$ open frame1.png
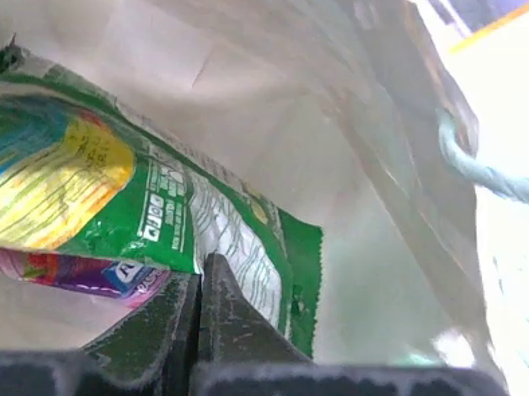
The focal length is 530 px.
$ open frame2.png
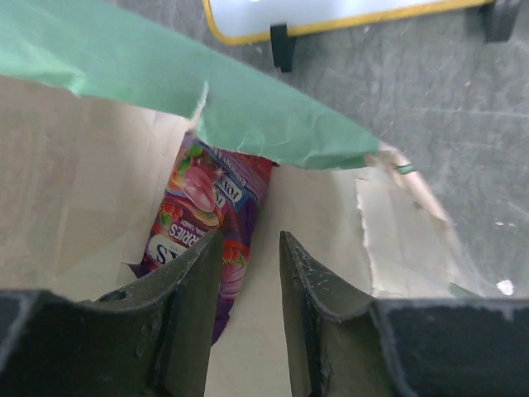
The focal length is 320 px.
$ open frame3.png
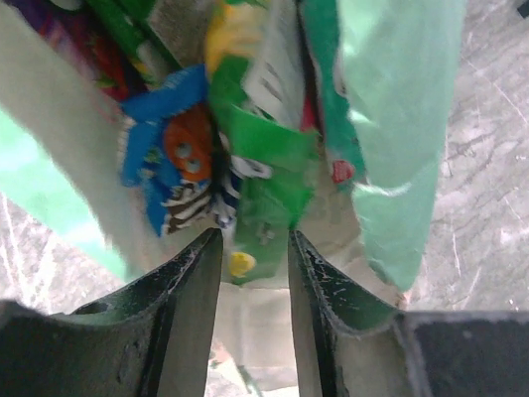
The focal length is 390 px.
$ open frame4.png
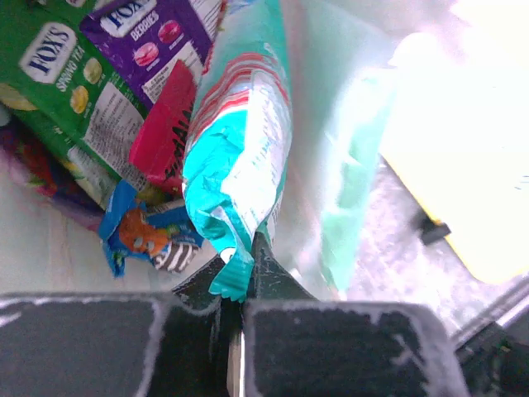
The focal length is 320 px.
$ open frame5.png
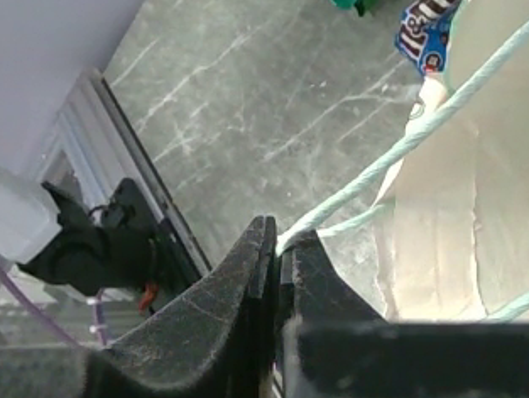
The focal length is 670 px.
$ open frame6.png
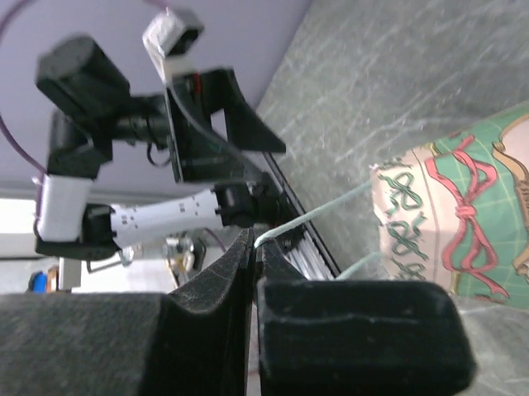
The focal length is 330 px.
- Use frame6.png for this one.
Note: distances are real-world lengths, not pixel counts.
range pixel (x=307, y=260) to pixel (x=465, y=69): 40.2 cm
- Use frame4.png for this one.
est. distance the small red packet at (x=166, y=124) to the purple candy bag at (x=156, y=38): 5.7 cm
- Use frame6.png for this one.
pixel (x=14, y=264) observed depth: 292.8 cm
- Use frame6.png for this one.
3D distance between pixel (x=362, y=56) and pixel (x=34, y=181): 77.9 cm
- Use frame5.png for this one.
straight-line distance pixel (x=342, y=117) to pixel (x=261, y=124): 9.9 cm
